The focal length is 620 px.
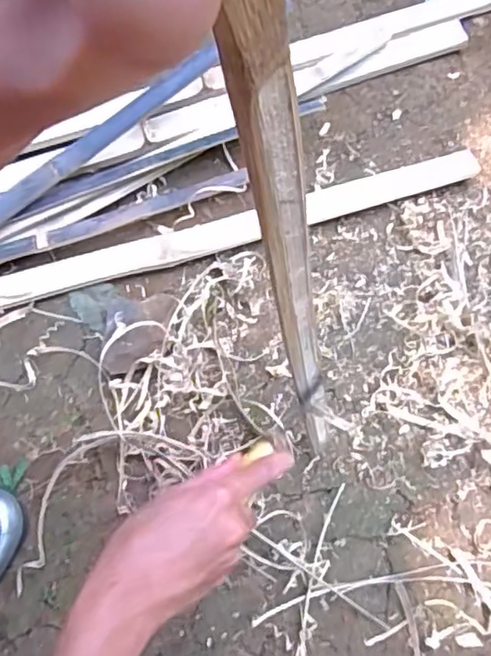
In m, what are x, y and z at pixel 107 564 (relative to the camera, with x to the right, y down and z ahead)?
(-0.082, 0.142, 0.384)

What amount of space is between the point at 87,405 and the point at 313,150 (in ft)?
1.43

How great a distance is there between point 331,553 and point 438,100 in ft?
2.03

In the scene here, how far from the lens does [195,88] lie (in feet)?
2.71

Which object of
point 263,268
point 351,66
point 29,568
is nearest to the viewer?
point 29,568

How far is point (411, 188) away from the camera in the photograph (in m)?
0.76

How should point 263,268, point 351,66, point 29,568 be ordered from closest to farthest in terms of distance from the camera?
1. point 29,568
2. point 263,268
3. point 351,66

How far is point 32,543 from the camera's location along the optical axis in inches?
25.10

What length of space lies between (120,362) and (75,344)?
6.8 cm

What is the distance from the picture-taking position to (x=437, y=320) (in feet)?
2.21

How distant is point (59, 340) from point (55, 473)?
152mm

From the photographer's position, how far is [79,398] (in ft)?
2.27

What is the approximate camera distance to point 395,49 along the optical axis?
2.836 ft

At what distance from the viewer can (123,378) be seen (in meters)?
0.68

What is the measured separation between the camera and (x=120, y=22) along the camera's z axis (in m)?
0.12

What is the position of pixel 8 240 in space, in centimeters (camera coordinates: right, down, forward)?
(-27.2, -10.3, 72.9)

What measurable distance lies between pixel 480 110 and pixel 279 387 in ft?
1.64

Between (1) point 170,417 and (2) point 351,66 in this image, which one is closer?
(1) point 170,417

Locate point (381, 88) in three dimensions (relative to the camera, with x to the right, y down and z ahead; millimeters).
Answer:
(198, -343, 863)

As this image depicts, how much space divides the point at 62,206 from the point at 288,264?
0.53 metres

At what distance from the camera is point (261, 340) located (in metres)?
0.71

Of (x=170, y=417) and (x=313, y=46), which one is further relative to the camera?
(x=313, y=46)
